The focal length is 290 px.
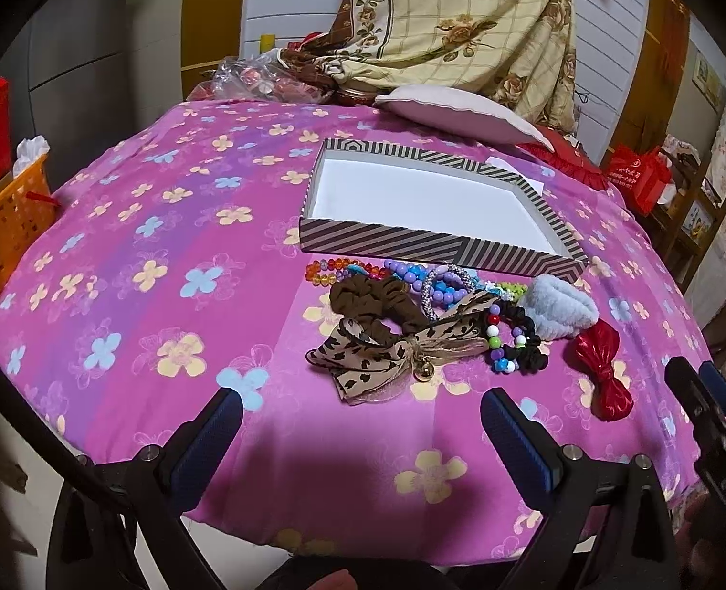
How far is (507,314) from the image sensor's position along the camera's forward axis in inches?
9.07

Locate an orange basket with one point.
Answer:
(9, 224)

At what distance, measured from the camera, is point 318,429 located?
164mm

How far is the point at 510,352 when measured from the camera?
20.3cm

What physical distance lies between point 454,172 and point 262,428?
0.437m

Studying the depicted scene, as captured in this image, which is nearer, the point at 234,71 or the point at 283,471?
the point at 283,471

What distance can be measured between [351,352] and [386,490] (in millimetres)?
86

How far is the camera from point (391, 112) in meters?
0.655

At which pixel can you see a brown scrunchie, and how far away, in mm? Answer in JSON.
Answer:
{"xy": [367, 303], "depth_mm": 204}

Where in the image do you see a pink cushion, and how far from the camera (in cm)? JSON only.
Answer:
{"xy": [457, 113], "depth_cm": 51.6}

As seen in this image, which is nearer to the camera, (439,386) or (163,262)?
(439,386)

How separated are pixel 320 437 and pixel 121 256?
0.280m

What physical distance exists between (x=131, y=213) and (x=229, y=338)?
0.264 m

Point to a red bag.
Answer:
(638, 175)

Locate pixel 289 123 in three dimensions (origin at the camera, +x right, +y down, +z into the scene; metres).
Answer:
(-0.153, -0.359, 0.526)

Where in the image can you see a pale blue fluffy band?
(560, 308)

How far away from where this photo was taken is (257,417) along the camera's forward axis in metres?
0.163

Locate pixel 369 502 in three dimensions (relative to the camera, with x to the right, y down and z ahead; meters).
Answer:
(0.004, 0.118, 0.138)

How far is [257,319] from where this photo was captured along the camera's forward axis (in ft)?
0.694

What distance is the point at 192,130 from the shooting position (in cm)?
49.6

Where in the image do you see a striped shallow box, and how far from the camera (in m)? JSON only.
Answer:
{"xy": [395, 237], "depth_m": 0.254}

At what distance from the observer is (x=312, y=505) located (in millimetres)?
133

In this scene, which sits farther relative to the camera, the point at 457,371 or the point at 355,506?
the point at 457,371
